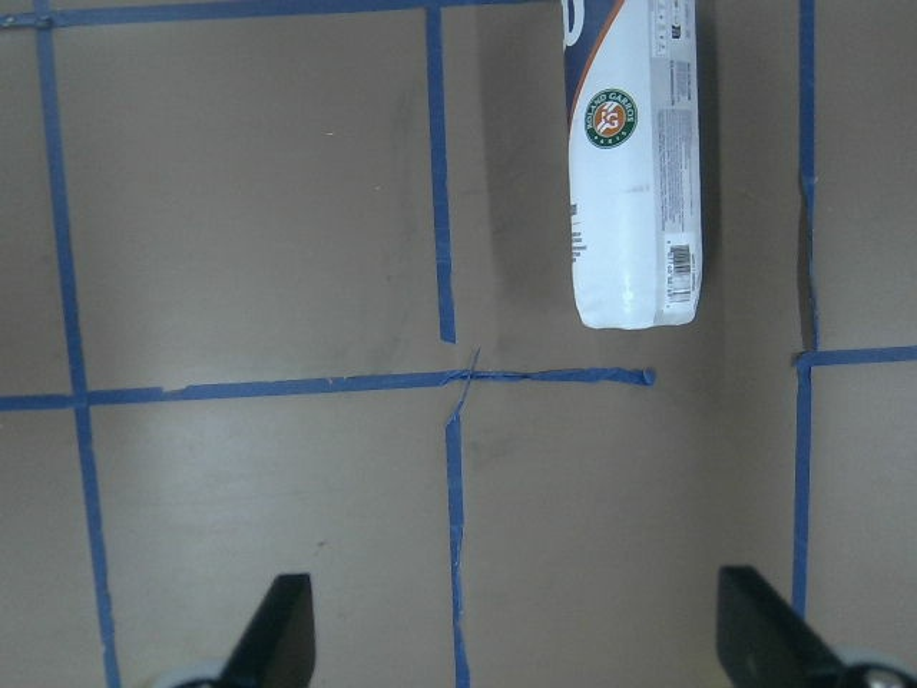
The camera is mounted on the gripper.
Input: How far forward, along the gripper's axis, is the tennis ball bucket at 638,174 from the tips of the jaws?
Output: 21.3cm
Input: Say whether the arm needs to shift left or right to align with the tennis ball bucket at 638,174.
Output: Right
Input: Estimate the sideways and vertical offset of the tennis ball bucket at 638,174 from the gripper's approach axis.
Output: Right 8.1cm, up 12.9cm
